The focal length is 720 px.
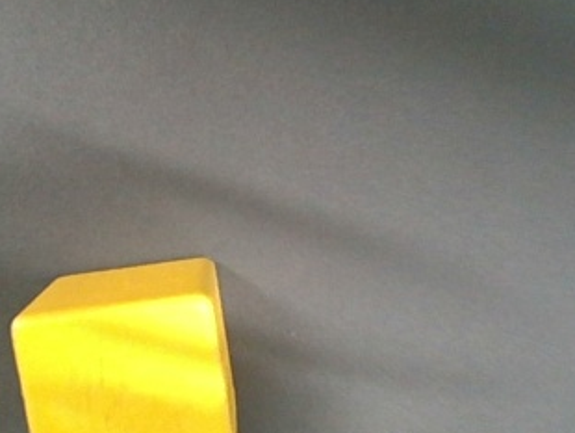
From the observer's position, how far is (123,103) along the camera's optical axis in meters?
0.211

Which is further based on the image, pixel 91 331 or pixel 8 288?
pixel 8 288

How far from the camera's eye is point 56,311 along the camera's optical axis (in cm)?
16.4

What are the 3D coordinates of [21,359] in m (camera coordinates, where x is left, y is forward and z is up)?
(0.062, 0.160, -0.033)

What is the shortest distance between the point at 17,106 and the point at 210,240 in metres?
0.071

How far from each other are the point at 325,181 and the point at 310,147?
0.011 metres

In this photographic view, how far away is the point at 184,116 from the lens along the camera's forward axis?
214 millimetres

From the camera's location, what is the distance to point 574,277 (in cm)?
23.3

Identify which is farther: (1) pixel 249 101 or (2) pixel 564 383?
(2) pixel 564 383

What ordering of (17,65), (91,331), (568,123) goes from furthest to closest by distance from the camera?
(568,123), (17,65), (91,331)

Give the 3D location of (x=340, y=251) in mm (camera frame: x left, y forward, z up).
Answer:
(-15, 224, -11)

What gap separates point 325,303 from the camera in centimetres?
22.5

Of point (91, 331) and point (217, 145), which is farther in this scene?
point (217, 145)

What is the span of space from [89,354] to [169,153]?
0.243 ft

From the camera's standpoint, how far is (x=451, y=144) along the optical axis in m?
0.224

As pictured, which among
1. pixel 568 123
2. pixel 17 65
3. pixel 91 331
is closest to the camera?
pixel 91 331

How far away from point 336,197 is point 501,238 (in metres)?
0.052

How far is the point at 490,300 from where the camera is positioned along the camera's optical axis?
9.10 inches

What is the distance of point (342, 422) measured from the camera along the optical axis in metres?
0.231

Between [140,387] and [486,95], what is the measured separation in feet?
0.439

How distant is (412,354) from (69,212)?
0.376 feet

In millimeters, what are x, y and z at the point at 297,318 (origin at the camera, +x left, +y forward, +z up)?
(-3, 225, -32)

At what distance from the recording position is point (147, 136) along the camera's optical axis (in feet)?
0.700
